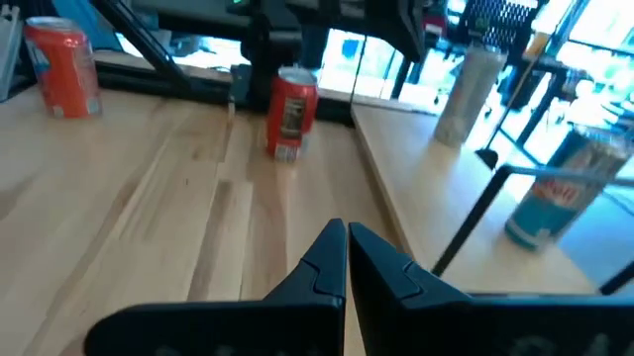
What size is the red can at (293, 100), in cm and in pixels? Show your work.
True size ~ 13.1 cm
Edges: (285, 160), (298, 68)
Size in pixels = sqrt((298 - 285)**2 + (160 - 68)**2) = 93 px
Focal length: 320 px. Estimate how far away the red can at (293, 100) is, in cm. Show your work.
Depth = focal length * true size / size in pixels = 320 * 13.1 / 93 = 45.1 cm
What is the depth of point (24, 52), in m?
0.488
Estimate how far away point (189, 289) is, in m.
0.284
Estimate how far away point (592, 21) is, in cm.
342.2
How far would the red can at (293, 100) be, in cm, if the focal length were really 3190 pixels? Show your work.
Depth = focal length * true size / size in pixels = 3190 * 13.1 / 93 = 449.3 cm
